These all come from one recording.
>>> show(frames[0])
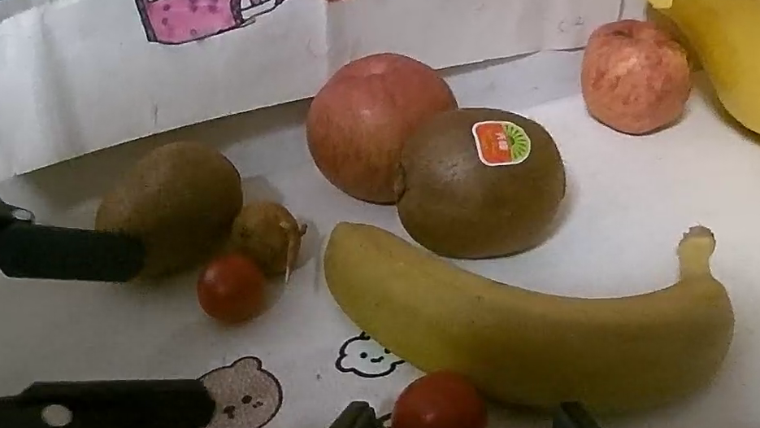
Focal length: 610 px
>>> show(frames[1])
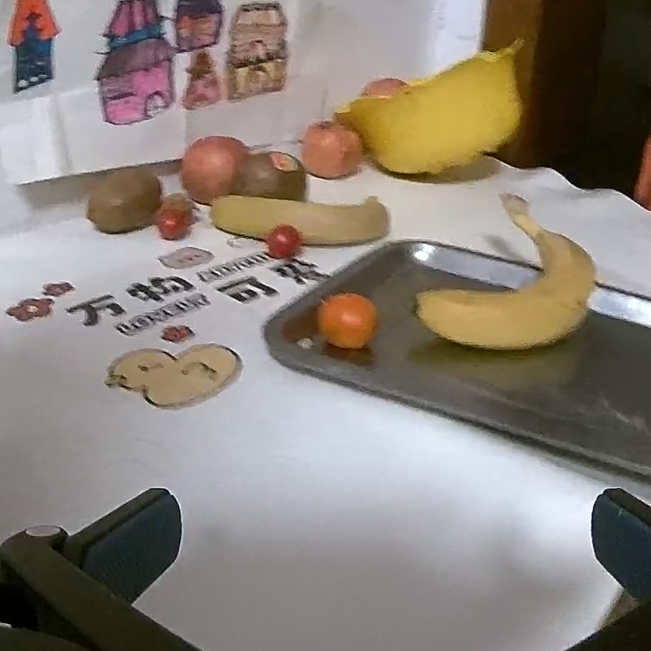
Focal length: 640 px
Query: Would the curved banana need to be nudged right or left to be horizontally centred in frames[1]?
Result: Left
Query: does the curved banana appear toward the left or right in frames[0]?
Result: Right
